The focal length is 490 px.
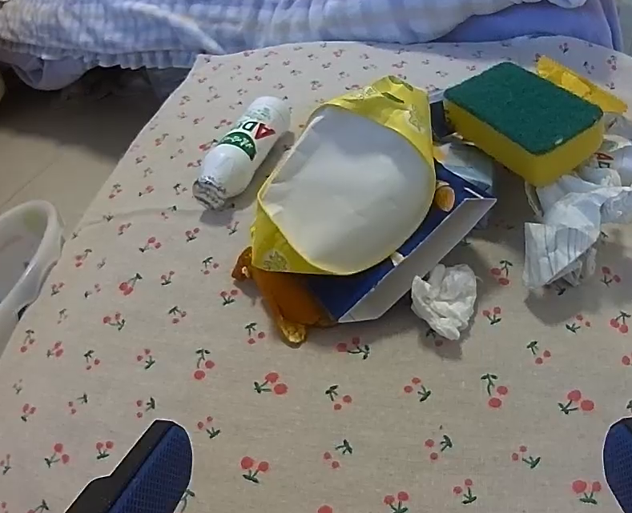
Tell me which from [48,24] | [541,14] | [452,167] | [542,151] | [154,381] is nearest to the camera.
[542,151]

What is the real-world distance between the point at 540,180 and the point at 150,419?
0.808ft

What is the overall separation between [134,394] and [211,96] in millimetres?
355

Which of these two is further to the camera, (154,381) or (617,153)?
(617,153)

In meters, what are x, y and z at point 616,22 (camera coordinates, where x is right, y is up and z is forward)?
(0.337, 0.284, 0.454)

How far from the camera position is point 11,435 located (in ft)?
0.803

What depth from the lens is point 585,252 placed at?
0.774ft

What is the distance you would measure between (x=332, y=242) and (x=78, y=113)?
4.478ft

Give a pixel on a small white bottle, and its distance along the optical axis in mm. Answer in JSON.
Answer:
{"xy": [241, 152], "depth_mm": 346}

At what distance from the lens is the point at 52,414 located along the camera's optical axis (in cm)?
24.9

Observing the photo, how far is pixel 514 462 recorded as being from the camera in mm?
195

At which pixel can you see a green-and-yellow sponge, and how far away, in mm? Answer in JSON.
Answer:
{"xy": [525, 119], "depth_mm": 254}

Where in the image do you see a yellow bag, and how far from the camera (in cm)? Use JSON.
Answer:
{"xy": [345, 199], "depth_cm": 24.2}

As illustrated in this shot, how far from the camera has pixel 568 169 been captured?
10.00 inches

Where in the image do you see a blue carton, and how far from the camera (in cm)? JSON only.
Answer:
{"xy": [397, 271], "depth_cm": 24.6}

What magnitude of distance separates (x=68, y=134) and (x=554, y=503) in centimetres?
139.2

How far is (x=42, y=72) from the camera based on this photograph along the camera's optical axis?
1175mm

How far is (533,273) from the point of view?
24.3cm

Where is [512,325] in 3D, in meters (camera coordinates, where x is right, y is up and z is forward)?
(0.105, -0.037, 0.249)

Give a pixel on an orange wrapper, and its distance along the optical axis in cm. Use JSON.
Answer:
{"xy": [288, 308], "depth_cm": 26.2}

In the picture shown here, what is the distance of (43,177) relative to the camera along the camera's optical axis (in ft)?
3.584

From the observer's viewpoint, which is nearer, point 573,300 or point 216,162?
point 573,300
